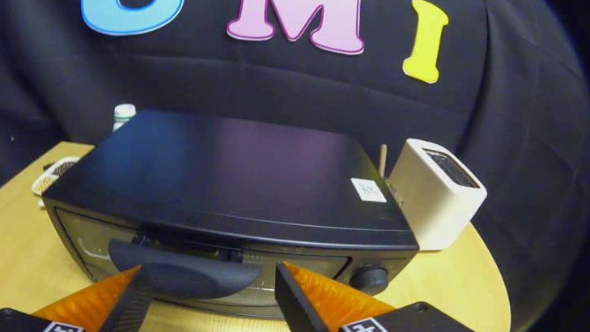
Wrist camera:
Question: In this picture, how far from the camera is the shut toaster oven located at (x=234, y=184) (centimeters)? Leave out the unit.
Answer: 23.0

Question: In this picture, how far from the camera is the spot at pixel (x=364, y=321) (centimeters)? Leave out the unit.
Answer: 8.1

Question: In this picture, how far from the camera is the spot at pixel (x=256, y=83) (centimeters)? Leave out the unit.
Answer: 64.5

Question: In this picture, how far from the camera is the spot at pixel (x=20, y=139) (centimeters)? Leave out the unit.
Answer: 45.0

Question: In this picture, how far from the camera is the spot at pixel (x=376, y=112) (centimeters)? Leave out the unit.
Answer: 77.2

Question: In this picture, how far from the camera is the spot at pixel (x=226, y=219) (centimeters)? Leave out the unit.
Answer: 19.0

